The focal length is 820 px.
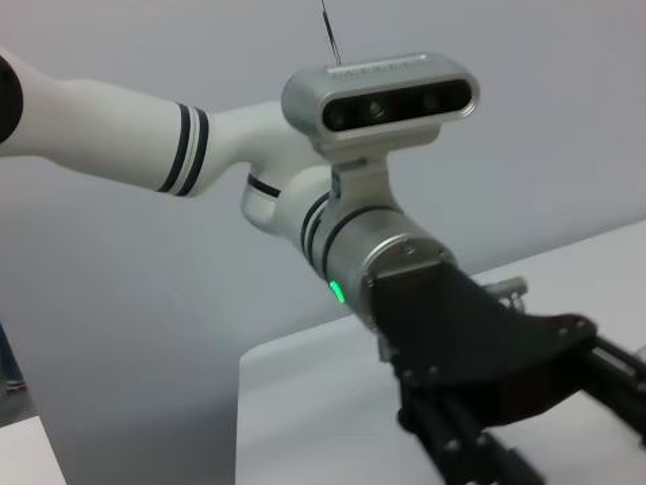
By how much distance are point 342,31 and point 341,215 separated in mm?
424

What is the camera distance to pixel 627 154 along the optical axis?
875 mm

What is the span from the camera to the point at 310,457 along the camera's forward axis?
582 millimetres

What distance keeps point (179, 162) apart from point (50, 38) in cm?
35.2

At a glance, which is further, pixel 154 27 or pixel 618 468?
pixel 154 27

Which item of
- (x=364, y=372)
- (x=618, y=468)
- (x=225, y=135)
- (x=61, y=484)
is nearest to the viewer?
(x=618, y=468)

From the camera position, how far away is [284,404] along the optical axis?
0.69 m

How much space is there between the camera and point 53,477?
1.28 meters

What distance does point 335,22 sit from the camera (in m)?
0.83

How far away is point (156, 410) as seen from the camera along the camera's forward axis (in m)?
0.89

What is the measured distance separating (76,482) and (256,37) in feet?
1.68

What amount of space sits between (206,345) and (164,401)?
3.00 inches

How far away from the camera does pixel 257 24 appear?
824 millimetres

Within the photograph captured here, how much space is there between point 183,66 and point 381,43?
20.4 centimetres

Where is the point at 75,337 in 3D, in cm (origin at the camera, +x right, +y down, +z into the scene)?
(-25.8, 9.8, 86.6)

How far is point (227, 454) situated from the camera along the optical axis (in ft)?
2.96

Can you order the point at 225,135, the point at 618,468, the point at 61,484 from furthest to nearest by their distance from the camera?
1. the point at 61,484
2. the point at 225,135
3. the point at 618,468

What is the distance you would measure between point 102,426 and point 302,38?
0.46 metres

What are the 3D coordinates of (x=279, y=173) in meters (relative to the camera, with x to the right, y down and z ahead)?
(-0.030, -0.048, 0.567)

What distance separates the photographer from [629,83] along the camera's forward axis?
33.84 inches

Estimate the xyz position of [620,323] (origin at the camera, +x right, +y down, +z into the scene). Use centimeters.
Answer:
(23.4, 6.4, 64.2)

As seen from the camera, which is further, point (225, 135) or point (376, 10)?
point (376, 10)

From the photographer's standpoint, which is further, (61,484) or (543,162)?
(61,484)
